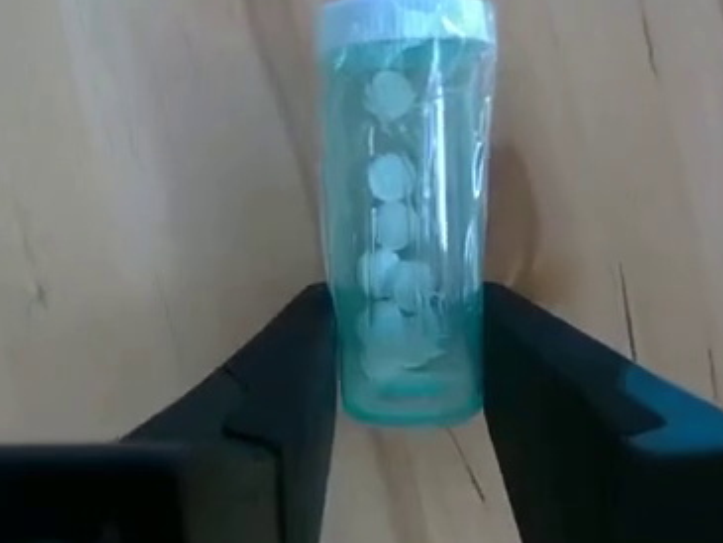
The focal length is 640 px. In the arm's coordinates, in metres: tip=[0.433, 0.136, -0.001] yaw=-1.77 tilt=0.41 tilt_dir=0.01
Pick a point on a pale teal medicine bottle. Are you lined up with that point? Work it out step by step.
Pale teal medicine bottle: pixel (405, 218)
Going straight down, the gripper lands at: (416, 308)
Error right in the image ≈ -0.002 m
Error up in the image ≈ 0.015 m
Image right, in the arm's axes = (cos(yaw), sin(yaw)) = (cos(-1.77), sin(-1.77)) = (-0.198, -0.980)
Image up, in the arm's axes = (-sin(yaw), cos(yaw)) = (0.980, -0.198)
Move = error right * image right + error up * image up = -0.002 * (-0.198, -0.980) + 0.015 * (0.980, -0.198) = (0.015, -0.001) m
Target = tip + move = (0.433, 0.136) + (0.015, -0.001) = (0.448, 0.135) m
Length of the move = sqrt(0.015^2 + (-0.001)^2) = 0.015 m
Lined up (within 0.02 m)? 0.015 < 0.02, so yes
